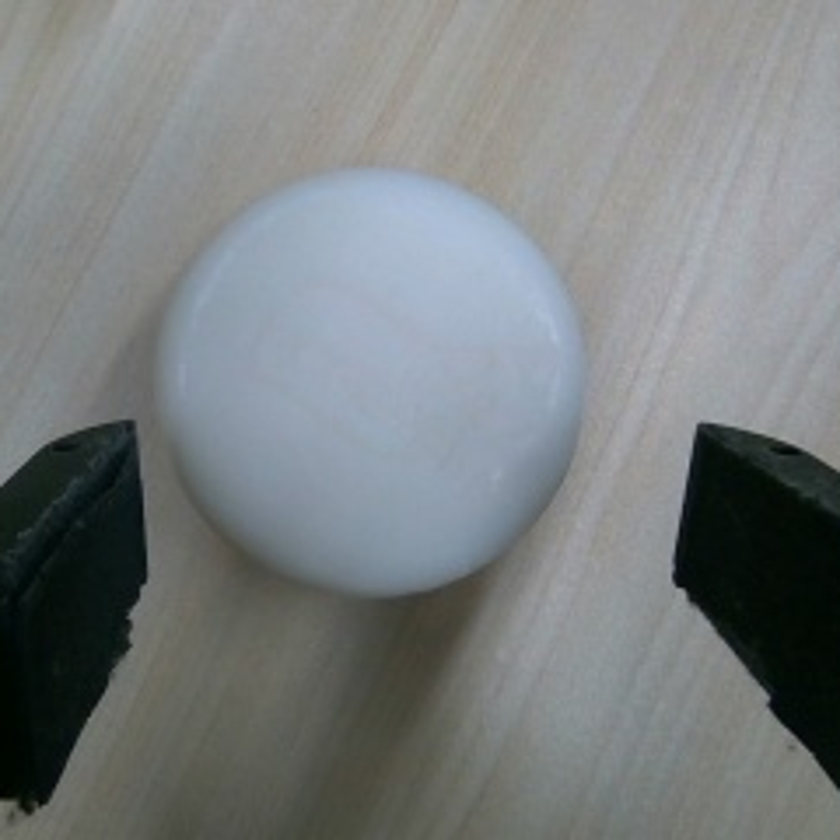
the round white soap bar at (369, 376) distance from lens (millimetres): 108
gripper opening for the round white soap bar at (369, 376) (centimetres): 6
